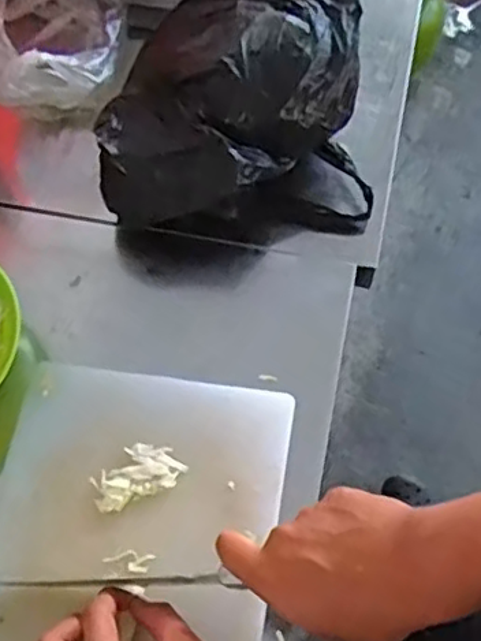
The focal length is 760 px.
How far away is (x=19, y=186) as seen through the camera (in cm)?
80.4

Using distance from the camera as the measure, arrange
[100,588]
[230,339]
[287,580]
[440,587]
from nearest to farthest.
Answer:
[440,587] → [287,580] → [100,588] → [230,339]

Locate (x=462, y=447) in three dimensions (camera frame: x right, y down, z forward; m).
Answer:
(0.404, 0.231, 1.382)

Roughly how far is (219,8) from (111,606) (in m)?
0.475

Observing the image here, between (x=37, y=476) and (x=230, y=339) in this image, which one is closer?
(x=37, y=476)

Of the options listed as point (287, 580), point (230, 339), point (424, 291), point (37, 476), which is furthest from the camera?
point (424, 291)

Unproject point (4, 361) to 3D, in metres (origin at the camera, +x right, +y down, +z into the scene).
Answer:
(-0.181, 0.032, 0.585)

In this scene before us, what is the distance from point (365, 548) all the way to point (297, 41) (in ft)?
1.326

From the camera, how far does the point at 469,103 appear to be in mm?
1751

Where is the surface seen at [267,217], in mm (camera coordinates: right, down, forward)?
(23, -90, 682)

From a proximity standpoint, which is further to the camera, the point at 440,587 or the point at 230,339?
the point at 230,339

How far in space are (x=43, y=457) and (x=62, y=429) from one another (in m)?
0.025

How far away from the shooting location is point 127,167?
23.88 inches

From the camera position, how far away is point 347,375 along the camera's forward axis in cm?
144.3

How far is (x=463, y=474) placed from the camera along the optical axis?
1.349 metres

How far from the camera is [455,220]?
1606mm

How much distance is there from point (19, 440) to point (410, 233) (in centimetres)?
118.8

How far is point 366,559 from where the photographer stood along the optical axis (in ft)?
1.338

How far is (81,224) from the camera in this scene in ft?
2.218

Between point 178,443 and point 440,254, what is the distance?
1.122 metres

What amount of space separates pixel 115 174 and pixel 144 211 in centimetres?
3.6

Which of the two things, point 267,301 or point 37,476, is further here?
point 267,301

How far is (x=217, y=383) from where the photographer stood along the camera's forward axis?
23.85 inches
